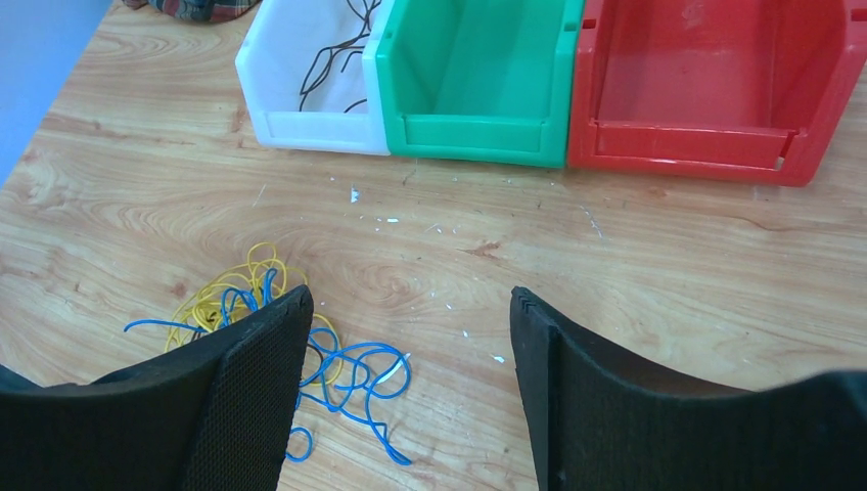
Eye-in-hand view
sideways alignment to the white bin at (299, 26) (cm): 10.4 left
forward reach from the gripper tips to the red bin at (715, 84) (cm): 17.7
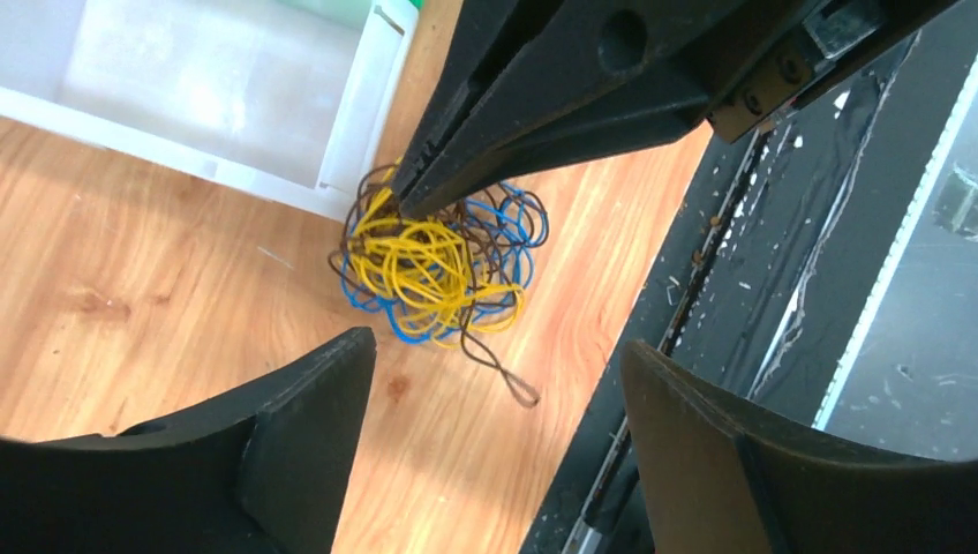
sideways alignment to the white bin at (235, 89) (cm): 15.0 left
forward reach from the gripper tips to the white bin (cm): 17.7
